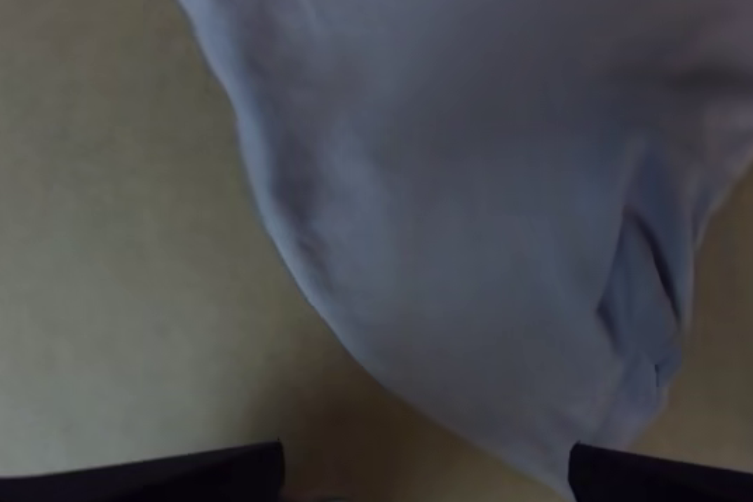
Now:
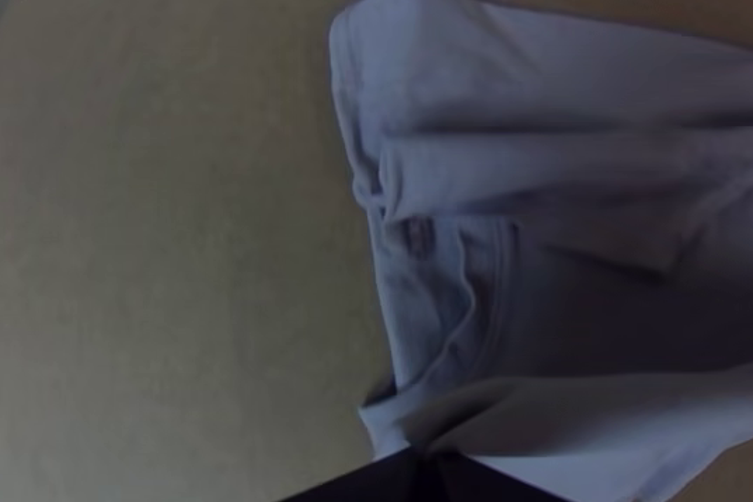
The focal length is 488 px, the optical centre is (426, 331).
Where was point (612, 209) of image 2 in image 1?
out of view
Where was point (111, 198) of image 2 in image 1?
out of view
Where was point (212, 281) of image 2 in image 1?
out of view
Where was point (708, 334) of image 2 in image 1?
out of view
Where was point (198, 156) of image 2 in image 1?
out of view
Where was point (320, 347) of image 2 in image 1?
out of view
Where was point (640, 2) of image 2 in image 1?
out of view
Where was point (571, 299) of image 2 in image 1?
out of view
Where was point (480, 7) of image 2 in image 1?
out of view
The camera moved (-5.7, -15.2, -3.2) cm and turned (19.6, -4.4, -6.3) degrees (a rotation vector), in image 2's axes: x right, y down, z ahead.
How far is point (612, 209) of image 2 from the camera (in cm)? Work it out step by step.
Same point in image 1: out of view, so can't triangulate
Estimated depth ≈ 23.3 cm
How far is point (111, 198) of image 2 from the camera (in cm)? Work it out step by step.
Same point in image 1: out of view, so can't triangulate
Estimated depth ≈ 22.3 cm
